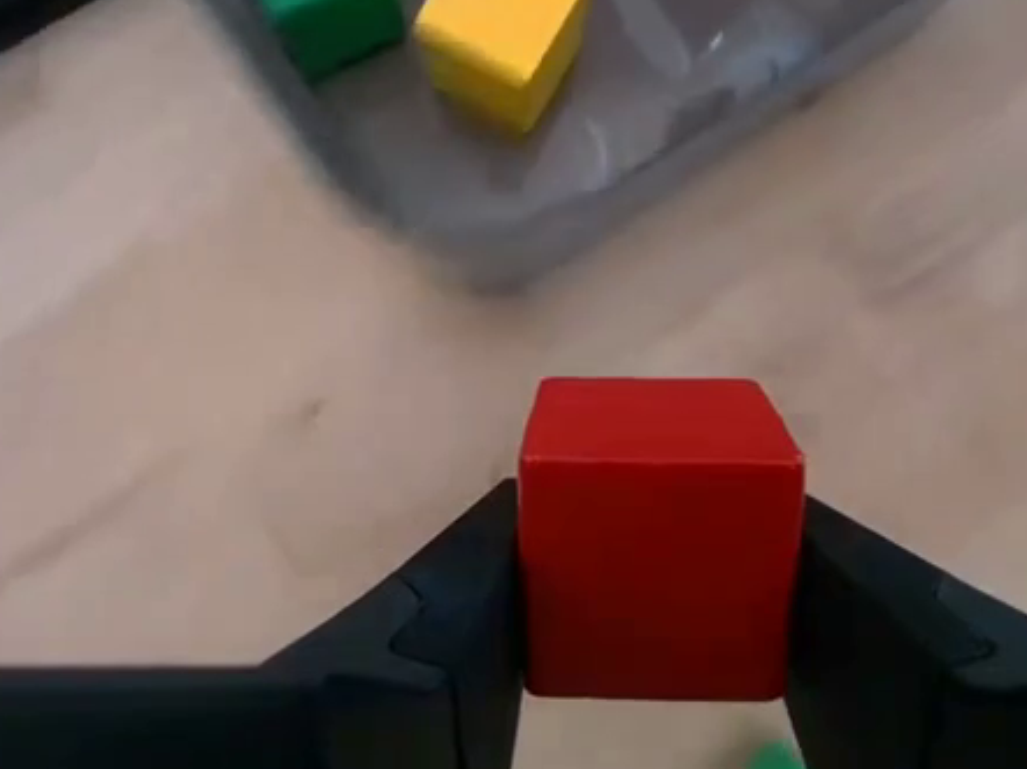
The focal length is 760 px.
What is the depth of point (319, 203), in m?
0.198
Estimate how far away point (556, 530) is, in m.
0.079
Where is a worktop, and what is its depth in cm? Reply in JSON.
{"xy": [94, 410], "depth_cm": 18.9}
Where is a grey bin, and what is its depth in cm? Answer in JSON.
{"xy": [512, 200], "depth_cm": 20.3}
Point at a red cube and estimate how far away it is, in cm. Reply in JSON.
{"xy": [658, 528], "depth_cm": 7.8}
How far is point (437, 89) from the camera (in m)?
0.202
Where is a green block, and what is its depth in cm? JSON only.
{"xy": [331, 10], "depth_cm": 17.4}
